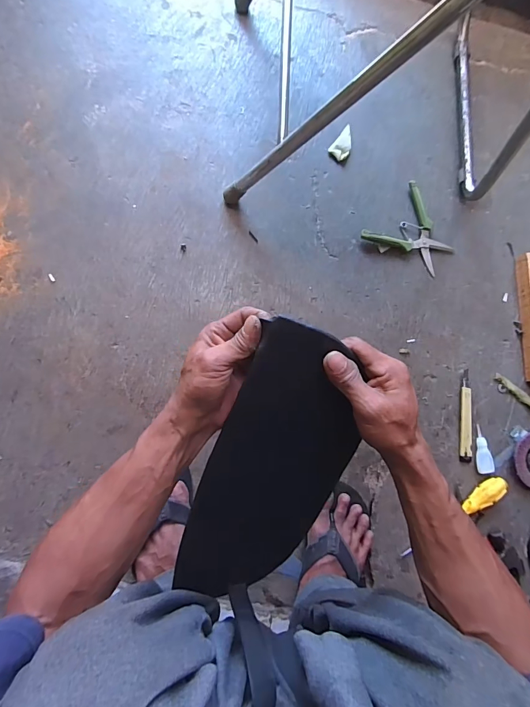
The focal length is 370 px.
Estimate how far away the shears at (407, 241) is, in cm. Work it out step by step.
Opposite edges: (411, 181), (434, 277)
Real size across the view ≈ 18.5 cm
Apparent size = sqrt((434 - 411)^2 + (277 - 181)^2) = 99 px
Depth = focal length * real size / apparent size = 370 * 18.5 / 99 = 69.1 cm
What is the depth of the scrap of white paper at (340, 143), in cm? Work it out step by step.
Opposite edges: (350, 128), (329, 156)
Real size across the view ≈ 6.8 cm
Apparent size = sqrt((350 - 329)^2 + (156 - 128)^2) = 35 px
Depth = focal length * real size / apparent size = 370 * 6.8 / 35 = 71.9 cm
